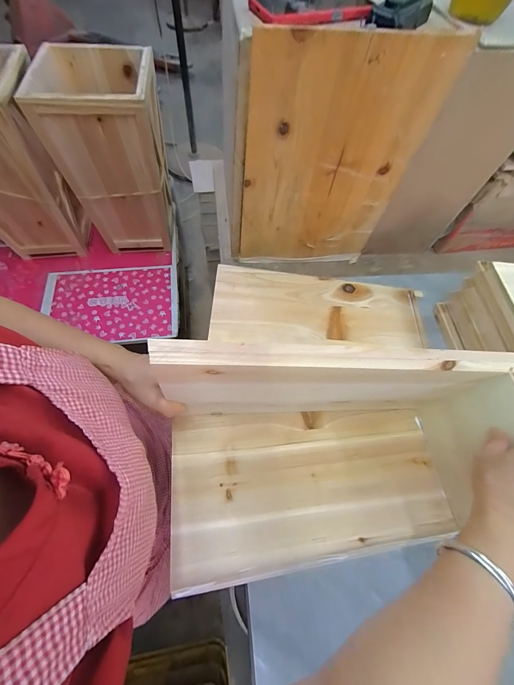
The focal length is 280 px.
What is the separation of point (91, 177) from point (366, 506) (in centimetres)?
92.5

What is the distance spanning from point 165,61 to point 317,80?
2452mm

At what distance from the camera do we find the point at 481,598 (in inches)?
8.95

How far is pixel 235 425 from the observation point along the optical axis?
0.460 m

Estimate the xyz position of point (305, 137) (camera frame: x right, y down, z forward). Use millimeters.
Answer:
(70, -309, 430)

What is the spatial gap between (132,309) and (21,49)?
0.615 m

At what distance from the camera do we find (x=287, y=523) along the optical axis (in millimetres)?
405

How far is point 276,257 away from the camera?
2.122 feet

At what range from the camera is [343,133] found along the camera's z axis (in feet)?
1.428

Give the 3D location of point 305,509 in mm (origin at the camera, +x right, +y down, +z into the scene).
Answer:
(68, 248, 416)

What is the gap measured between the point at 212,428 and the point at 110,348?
20.0 cm

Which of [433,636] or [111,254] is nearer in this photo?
[433,636]

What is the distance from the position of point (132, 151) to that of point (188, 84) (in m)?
2.078

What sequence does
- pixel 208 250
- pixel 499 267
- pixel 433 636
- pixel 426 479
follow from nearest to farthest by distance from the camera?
pixel 433 636, pixel 426 479, pixel 499 267, pixel 208 250

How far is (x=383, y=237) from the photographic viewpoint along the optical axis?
646mm

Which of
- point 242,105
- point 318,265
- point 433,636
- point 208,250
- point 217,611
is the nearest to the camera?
point 433,636

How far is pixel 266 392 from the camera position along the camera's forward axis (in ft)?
1.223

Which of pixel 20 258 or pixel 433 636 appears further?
pixel 20 258

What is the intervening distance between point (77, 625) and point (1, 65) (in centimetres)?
101.2

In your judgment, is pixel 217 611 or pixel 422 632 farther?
pixel 217 611

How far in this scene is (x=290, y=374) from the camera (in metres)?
0.321

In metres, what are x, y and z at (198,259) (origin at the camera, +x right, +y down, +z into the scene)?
(-0.345, -0.469, 1.576)

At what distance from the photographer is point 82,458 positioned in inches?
7.96
